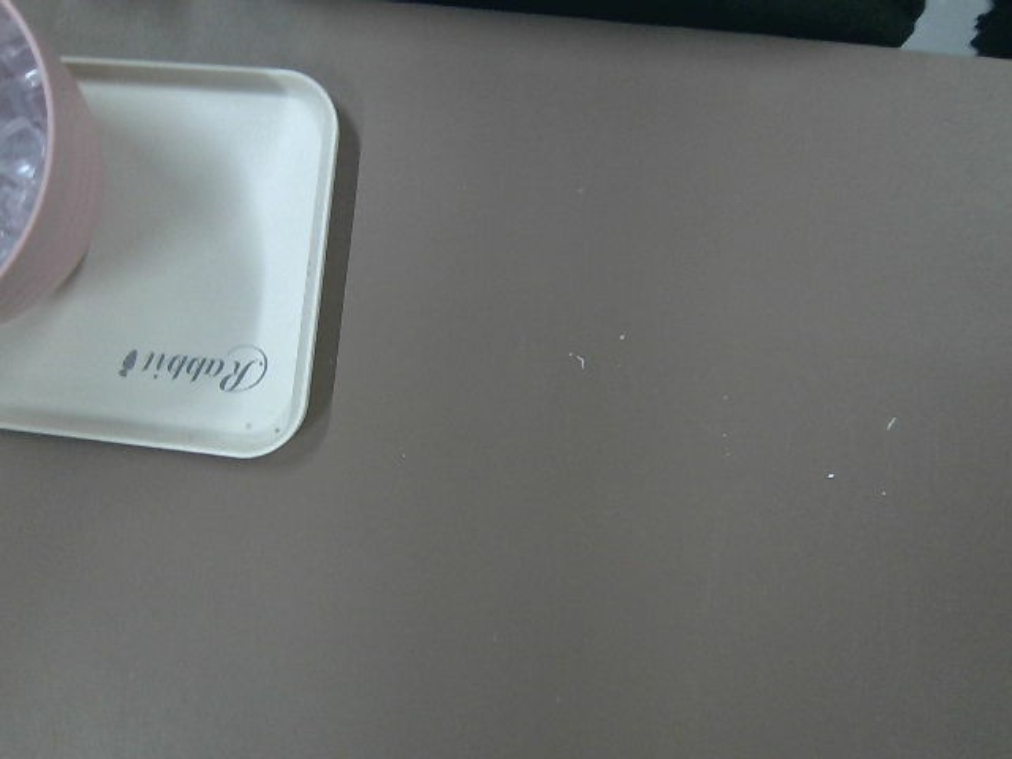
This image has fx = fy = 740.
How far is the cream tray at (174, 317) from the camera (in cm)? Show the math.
Physical size ~ 22.0 cm
Edges: (144, 447), (191, 65)
Apparent size = sqrt((191 - 144)**2 + (447 - 65)**2) = 385 px
Distance = focal length * physical size / apparent size = 740 * 22.0 / 385 = 42.3 cm
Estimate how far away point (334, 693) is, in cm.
40.8
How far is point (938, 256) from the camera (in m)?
0.387
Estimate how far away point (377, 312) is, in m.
0.414
